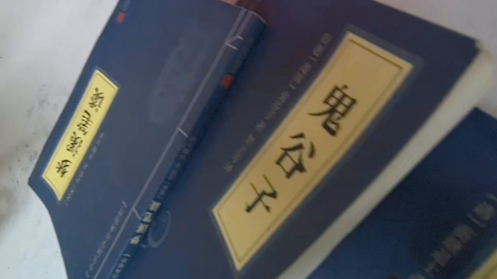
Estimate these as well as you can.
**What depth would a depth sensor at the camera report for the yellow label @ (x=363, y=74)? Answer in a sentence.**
That's 11.5 cm.

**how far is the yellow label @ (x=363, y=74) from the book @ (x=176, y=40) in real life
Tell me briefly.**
About 11.9 cm apart.

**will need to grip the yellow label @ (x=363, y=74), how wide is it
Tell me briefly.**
Roughly 2.7 cm.

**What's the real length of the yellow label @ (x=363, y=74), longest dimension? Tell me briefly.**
Around 9.2 cm long.

